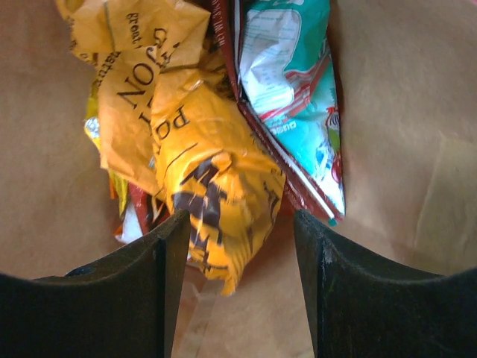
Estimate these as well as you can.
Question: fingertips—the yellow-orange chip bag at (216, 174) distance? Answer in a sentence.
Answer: It measures 0.9 inches.

